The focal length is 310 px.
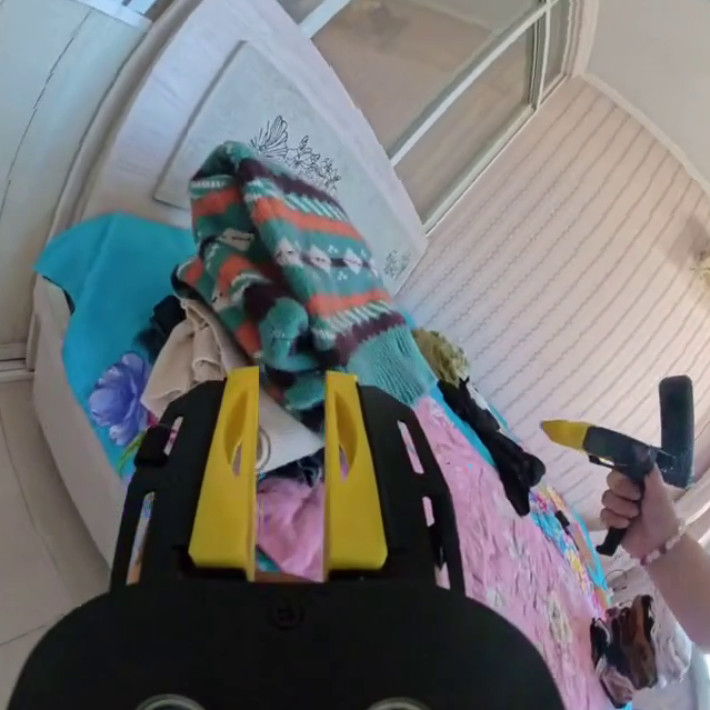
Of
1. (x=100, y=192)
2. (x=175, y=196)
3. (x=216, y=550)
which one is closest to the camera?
(x=216, y=550)

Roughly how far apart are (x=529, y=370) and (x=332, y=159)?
1.605 m

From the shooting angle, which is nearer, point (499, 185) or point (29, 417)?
point (29, 417)

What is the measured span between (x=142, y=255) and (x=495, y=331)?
185.2cm

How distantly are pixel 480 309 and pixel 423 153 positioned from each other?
945 millimetres

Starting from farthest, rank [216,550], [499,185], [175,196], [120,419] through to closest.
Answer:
1. [499,185]
2. [175,196]
3. [120,419]
4. [216,550]

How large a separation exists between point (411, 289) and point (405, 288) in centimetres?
4.4

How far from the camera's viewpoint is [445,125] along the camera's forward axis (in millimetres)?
1230

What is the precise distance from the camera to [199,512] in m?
0.061

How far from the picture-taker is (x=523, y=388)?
1.774 m

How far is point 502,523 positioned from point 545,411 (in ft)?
4.605

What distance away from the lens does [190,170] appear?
490mm

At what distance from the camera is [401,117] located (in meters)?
1.002

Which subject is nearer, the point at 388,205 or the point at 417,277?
the point at 388,205

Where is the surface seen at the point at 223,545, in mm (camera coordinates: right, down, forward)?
(-27, 42, 56)

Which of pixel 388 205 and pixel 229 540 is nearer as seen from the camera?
pixel 229 540

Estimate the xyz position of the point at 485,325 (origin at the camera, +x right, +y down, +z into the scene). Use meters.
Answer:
(0.792, -0.183, 1.840)

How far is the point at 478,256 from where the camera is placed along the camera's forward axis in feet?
5.968

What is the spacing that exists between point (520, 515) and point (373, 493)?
2.902 feet

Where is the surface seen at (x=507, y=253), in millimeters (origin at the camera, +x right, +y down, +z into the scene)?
(929, -601, 1748)

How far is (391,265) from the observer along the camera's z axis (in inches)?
59.91

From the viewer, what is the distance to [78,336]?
27.5cm

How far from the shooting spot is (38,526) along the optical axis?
328 millimetres
